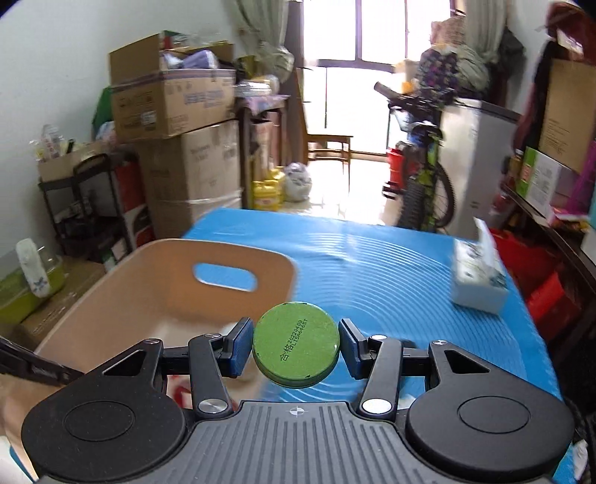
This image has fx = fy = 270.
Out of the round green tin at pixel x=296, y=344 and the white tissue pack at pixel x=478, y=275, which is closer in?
the round green tin
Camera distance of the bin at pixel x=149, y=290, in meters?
roughly 0.317 meters
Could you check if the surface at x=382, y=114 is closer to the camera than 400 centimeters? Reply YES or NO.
YES
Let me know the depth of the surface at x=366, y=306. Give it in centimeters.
roughly 39.5 centimeters
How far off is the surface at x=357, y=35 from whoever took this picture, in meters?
roughly 2.190 meters
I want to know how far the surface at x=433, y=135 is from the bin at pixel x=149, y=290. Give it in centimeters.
roughly 94.2 centimeters
